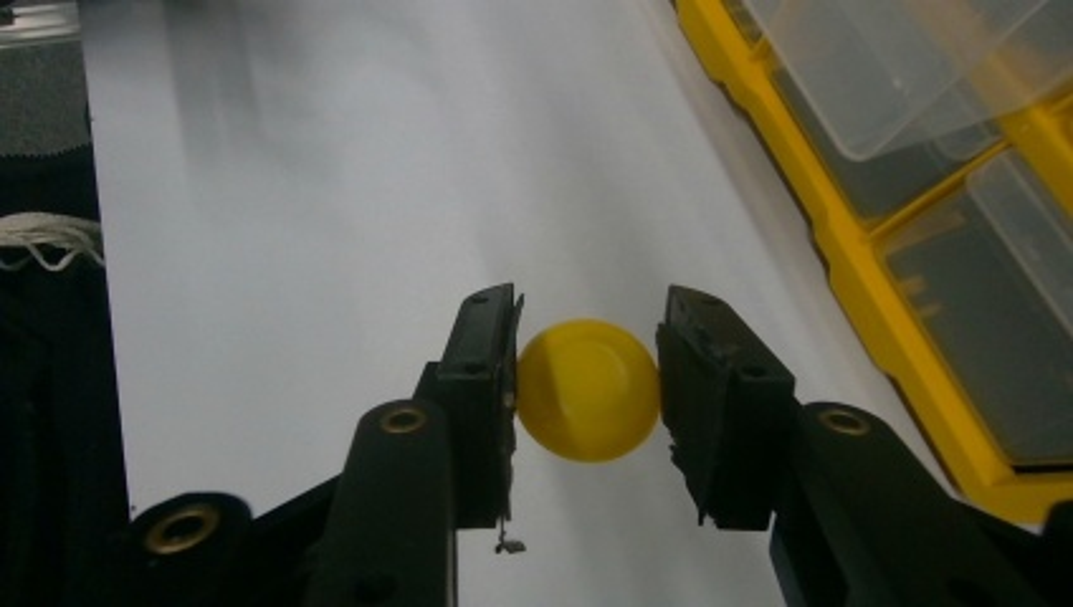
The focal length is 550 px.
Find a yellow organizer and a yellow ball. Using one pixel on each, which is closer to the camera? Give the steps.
Yellow organizer: at (1010, 491), depth ~ 22.7 cm
Yellow ball: at (585, 367), depth ~ 8.7 cm
Depths: 8.7 < 22.7
Answer: yellow ball
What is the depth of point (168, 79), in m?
0.294
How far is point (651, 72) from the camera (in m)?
0.332
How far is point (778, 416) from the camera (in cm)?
7.2
